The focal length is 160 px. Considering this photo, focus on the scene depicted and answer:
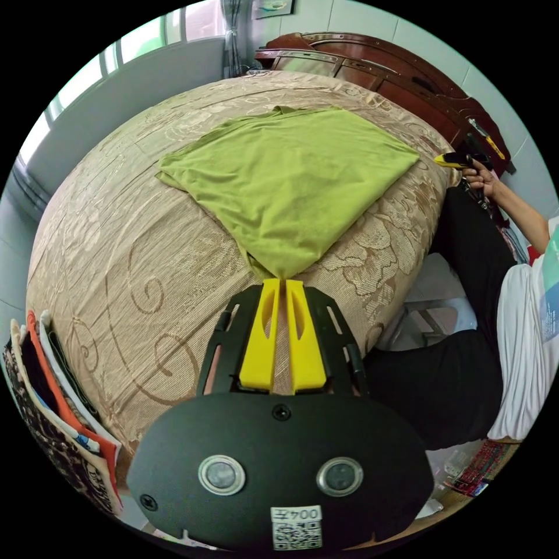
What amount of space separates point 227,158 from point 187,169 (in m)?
0.10

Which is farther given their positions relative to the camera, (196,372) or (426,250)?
(426,250)

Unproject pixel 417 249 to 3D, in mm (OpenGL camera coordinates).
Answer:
(273, 72, -261)

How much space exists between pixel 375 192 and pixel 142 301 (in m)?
0.46

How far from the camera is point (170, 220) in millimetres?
246

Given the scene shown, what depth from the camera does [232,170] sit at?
27.9 cm

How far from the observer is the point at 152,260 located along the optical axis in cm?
22.6

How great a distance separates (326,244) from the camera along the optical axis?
23.3 cm

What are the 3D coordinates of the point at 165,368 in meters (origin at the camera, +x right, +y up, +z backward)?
(-0.162, -0.115, -0.178)

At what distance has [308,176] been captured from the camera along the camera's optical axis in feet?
0.89

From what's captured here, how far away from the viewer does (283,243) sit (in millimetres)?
226

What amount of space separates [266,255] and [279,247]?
0.02 metres

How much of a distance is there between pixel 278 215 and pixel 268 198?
4.5cm

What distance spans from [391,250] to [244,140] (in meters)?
0.42

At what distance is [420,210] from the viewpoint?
290mm

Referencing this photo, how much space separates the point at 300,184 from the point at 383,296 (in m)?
0.23

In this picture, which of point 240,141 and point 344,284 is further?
point 240,141

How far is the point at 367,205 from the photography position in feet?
0.85

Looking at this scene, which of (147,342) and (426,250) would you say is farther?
(426,250)

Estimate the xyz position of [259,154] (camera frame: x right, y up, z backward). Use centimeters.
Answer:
(-5.0, 29.5, -29.9)

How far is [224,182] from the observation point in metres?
0.26
